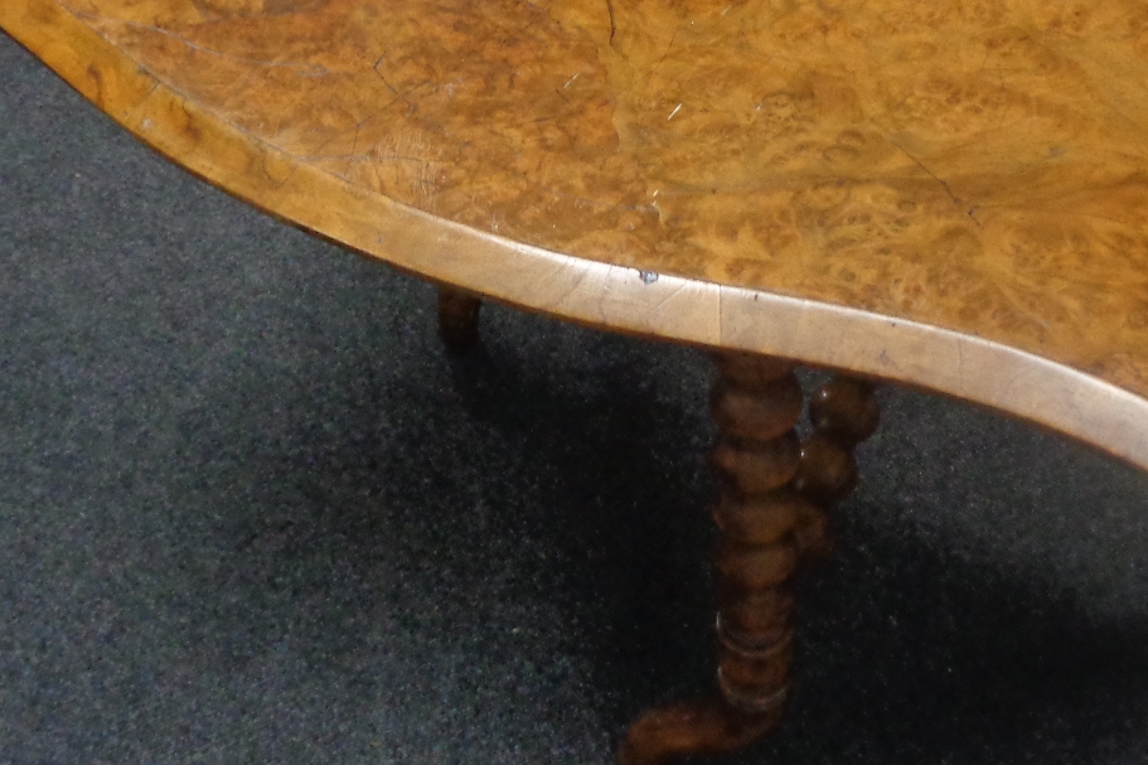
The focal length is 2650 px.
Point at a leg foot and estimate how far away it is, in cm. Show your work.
Location: (688, 734)
Edges: (618, 754), (779, 711)
Span in the image = √((779 - 618)² + (754 - 711)²) = 167 px
Real span ≈ 8.7 cm
Depth = focal length × real span / span in the image = 2650 × 8.7 / 167 = 138.1 cm
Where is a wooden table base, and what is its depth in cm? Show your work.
Location: (749, 537)
Edges: (728, 749), (754, 356)
Span in the image = √((754 - 728)² + (749 - 356)²) = 394 px
Real span ≈ 19.7 cm
Depth = focal length × real span / span in the image = 2650 × 19.7 / 394 = 132.5 cm
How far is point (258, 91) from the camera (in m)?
1.130
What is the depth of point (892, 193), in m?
1.090
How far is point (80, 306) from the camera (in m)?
1.654
